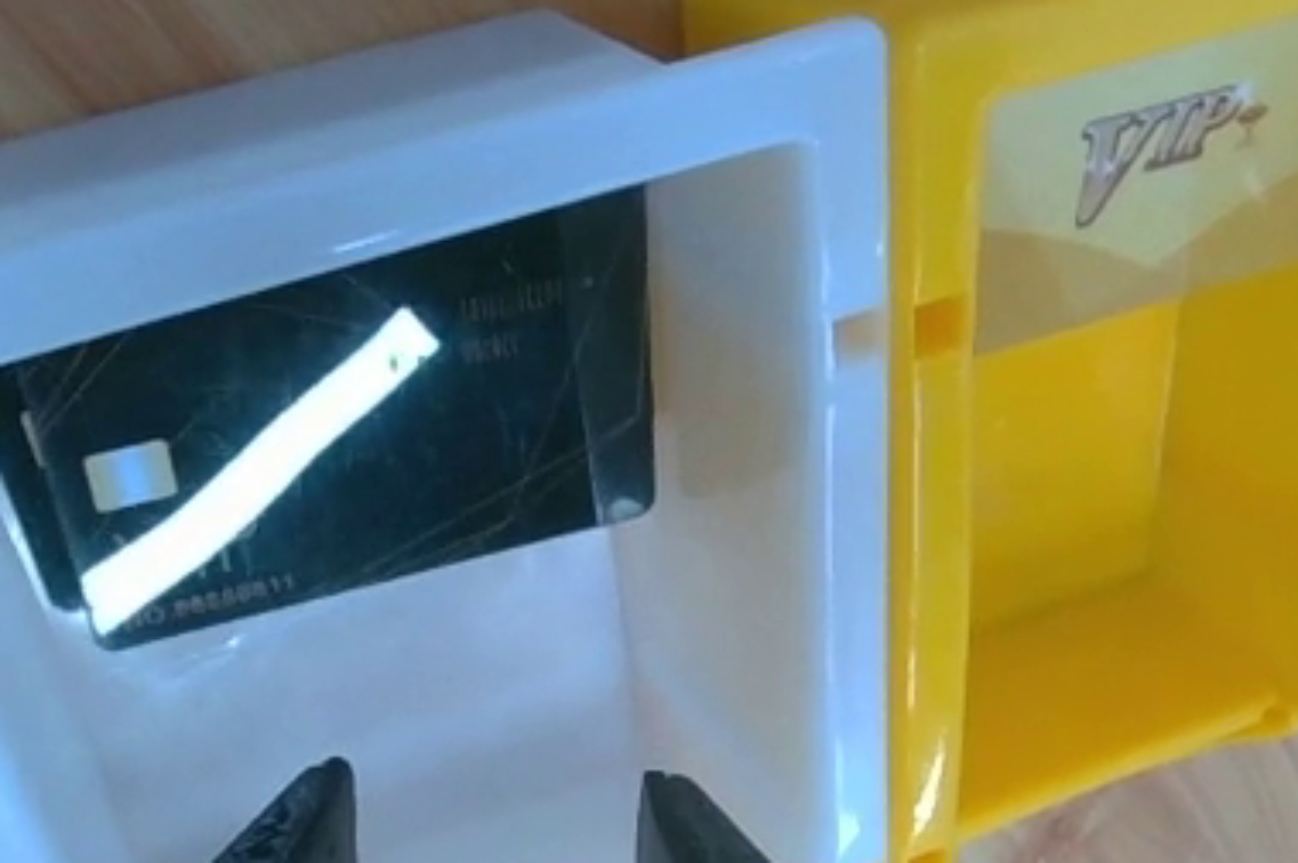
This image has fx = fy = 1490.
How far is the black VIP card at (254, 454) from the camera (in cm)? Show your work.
Actual size ≈ 8.8 cm
Opposite edges: (23, 517), (644, 349)
Size in pixels = √((644 - 23)² + (517 - 349)²) = 643 px
Distance from the camera = focal length × actual size / size in pixels = 1490 × 8.8 / 643 = 20.4 cm
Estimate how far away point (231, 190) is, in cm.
14.2
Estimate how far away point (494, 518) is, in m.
0.218
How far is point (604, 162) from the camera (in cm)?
15.1
